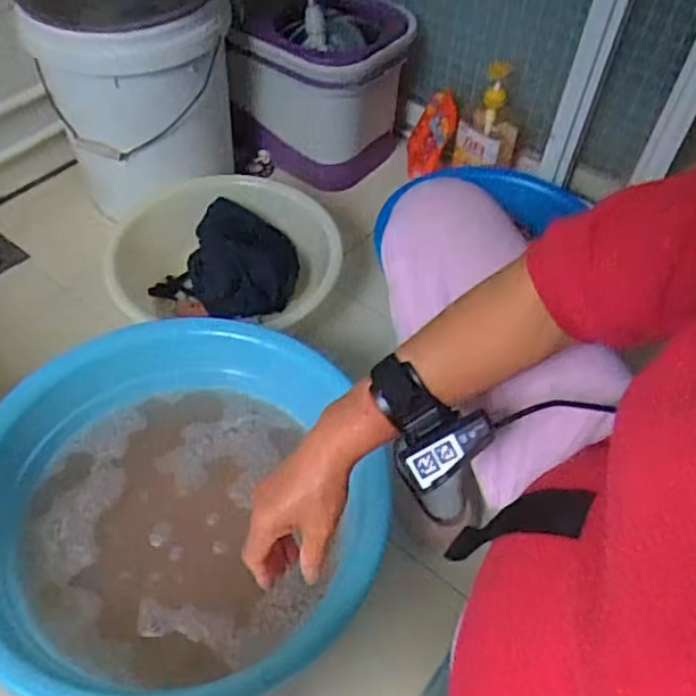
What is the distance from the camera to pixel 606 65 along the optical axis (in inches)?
39.81

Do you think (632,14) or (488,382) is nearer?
(488,382)

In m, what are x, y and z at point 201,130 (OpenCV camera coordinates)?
(-0.238, -0.355, 1.104)

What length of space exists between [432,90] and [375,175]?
18.1 cm

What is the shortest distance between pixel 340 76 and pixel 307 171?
22.1cm

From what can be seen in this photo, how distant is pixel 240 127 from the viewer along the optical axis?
118.7 cm

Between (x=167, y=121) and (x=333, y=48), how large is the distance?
30.9 centimetres

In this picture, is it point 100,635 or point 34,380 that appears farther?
point 34,380

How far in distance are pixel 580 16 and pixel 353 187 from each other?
471 millimetres

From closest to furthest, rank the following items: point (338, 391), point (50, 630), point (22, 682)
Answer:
point (22, 682) → point (50, 630) → point (338, 391)

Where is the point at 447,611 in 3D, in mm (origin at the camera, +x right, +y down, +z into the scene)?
(123, 327, 840)

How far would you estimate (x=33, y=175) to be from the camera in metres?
1.221

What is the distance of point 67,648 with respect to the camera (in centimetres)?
67.9

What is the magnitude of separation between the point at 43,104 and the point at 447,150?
68.4 centimetres

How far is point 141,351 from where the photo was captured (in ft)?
2.677

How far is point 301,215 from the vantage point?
3.982ft

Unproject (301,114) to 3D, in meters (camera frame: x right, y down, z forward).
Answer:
(-0.078, -0.395, 1.144)

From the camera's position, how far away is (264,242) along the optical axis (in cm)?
109.9

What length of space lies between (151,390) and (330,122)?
0.574 meters

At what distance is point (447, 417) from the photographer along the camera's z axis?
473 mm

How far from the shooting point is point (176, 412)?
85.7 centimetres

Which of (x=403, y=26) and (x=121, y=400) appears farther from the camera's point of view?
(x=403, y=26)

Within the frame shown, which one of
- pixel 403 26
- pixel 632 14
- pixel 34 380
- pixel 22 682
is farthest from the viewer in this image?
pixel 403 26
